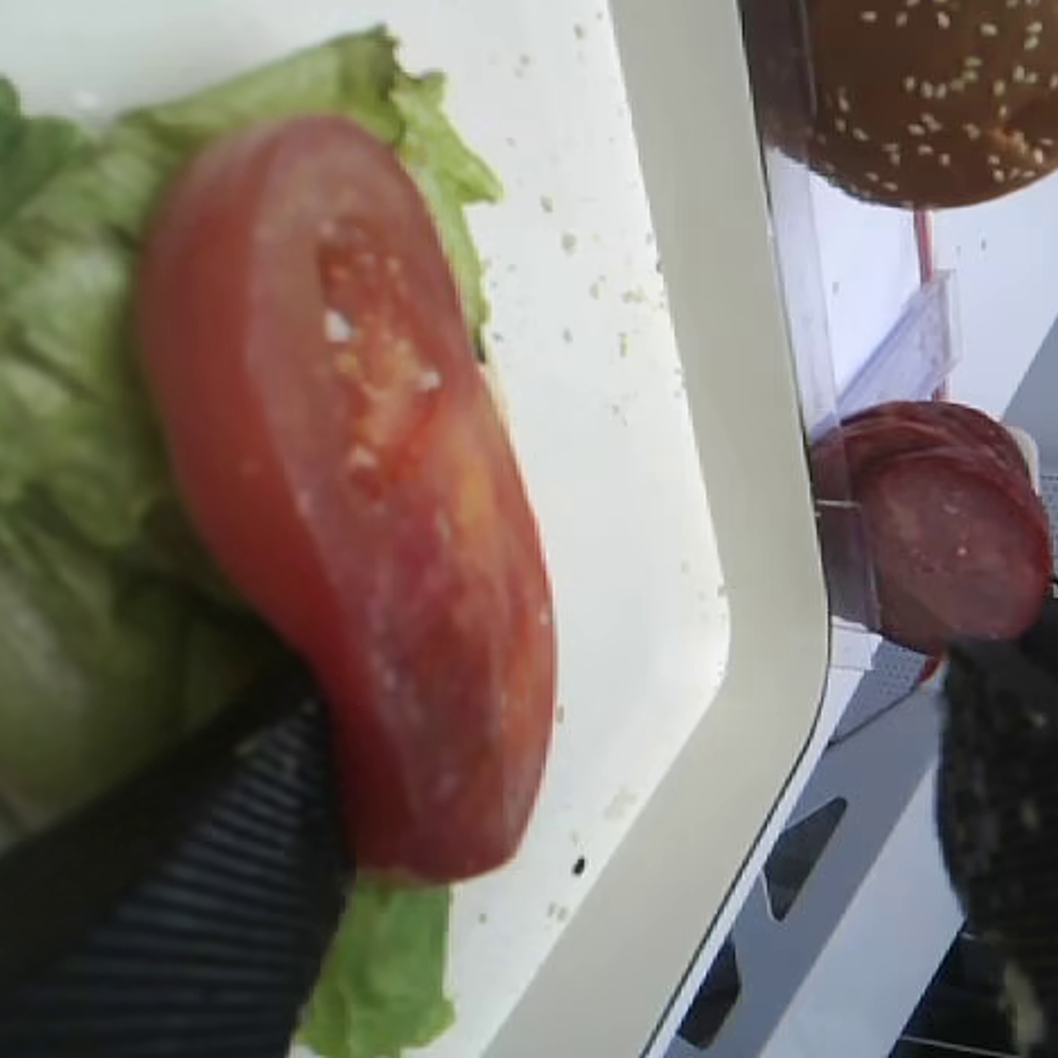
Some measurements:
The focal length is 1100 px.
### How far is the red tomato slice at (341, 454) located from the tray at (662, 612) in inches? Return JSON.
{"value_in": 6.0}

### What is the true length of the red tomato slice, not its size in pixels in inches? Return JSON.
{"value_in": 3.2}

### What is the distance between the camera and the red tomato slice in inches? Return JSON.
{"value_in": 4.2}

